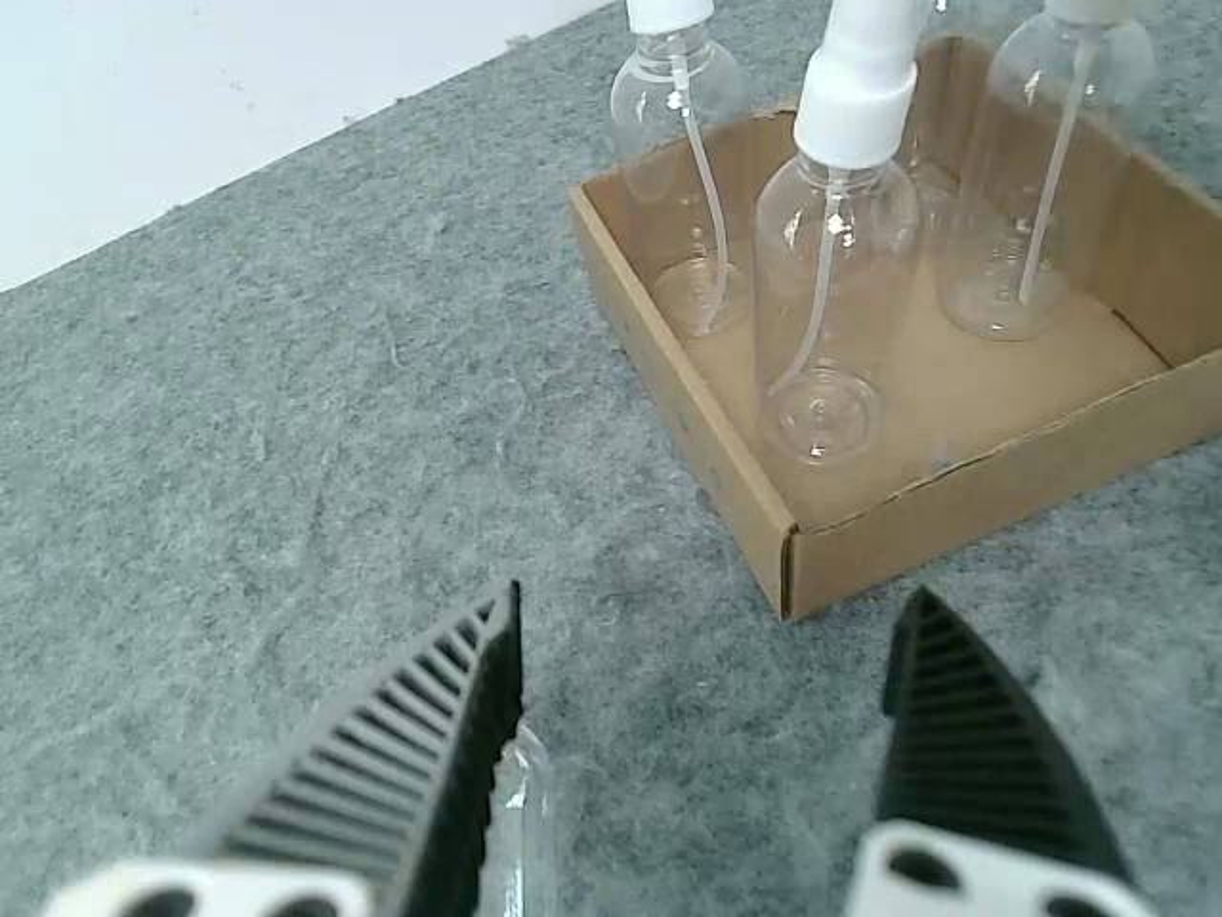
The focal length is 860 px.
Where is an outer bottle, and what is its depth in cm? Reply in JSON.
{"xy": [999, 291], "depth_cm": 31.1}
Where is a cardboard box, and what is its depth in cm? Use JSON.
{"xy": [1062, 434], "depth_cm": 23.8}
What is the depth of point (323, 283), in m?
0.39
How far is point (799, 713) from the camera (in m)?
0.25
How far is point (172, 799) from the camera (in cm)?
27.1
